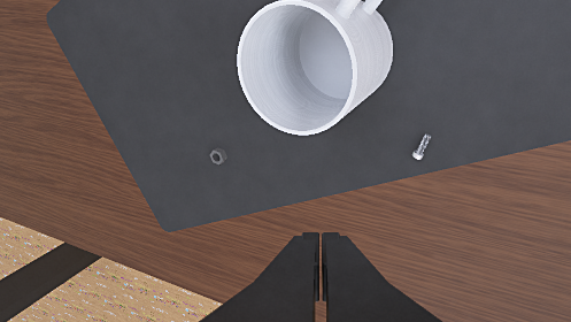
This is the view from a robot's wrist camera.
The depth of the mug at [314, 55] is 336 mm.
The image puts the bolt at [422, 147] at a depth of 317 mm.
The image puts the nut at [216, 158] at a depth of 442 mm.
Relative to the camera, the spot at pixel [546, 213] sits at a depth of 296 mm.
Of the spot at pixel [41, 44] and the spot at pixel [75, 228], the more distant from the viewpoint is the spot at pixel [75, 228].
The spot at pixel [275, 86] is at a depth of 302 mm.
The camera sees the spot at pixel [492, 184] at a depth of 308 mm.
